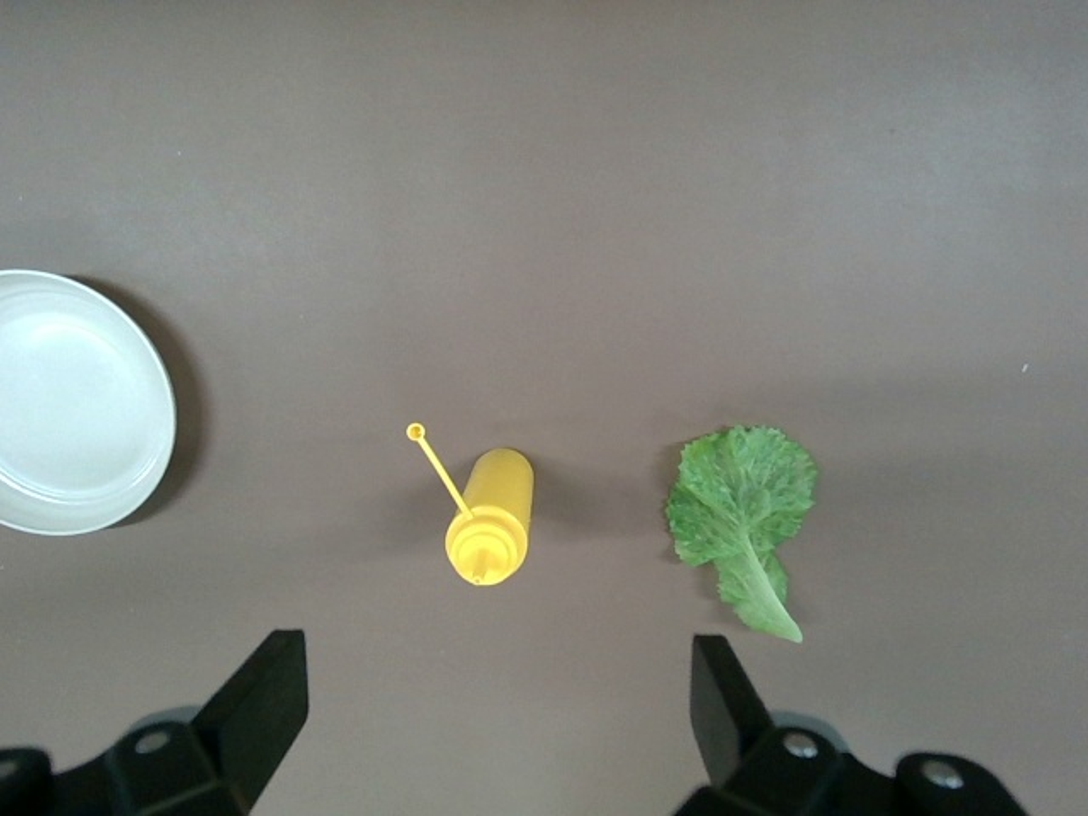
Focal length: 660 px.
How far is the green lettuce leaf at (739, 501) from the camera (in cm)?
51.3
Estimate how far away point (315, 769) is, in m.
0.56
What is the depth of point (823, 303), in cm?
49.0
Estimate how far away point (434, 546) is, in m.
0.53
